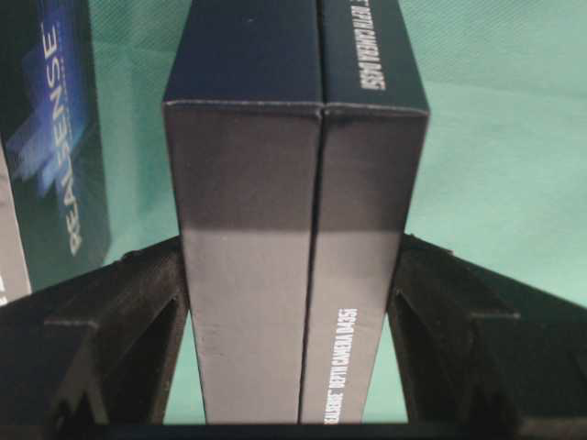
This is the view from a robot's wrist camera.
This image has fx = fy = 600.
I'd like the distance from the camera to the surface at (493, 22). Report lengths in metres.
0.228 m.
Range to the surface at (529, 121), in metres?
0.249 m.
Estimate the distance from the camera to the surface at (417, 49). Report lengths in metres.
0.234 m.
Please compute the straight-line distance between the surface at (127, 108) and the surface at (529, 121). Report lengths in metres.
0.167 m.
